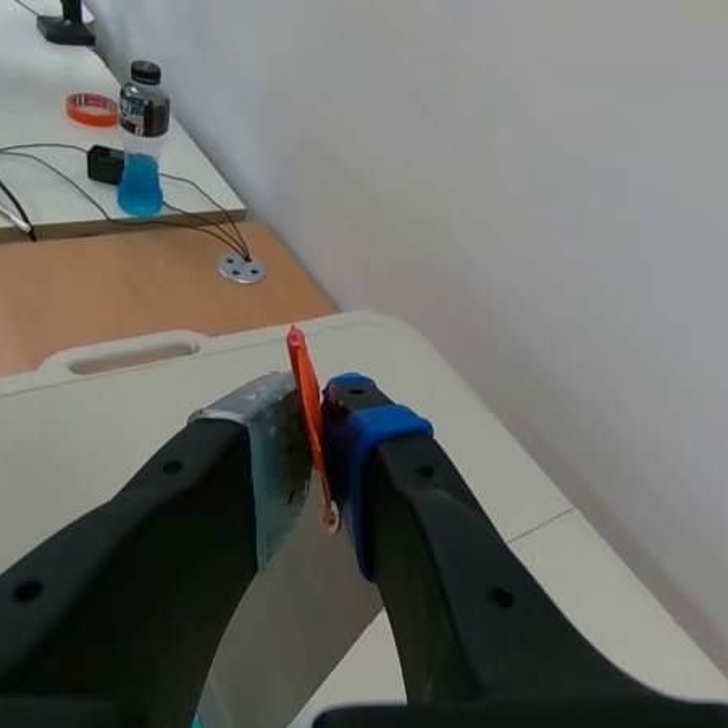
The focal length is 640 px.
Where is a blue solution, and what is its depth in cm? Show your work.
Pixel: (138, 186)
Edge pixels: (140, 155), (140, 215)
Span in pixels = 215 - 155 = 60 px
Physical span ~ 8.7 cm
Distance = focal length * physical span / span in pixels = 640 * 8.7 / 60 = 92.8 cm
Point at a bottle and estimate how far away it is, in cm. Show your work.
Pixel: (141, 97)
Edge pixels: (142, 215), (145, 62)
Span in pixels = sqrt((145 - 142)**2 + (215 - 62)**2) = 153 px
Physical span ~ 21.9 cm
Distance = focal length * physical span / span in pixels = 640 * 21.9 / 153 = 91.6 cm
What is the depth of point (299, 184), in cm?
97.1
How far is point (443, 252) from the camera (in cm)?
76.6
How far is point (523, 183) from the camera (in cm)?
65.4
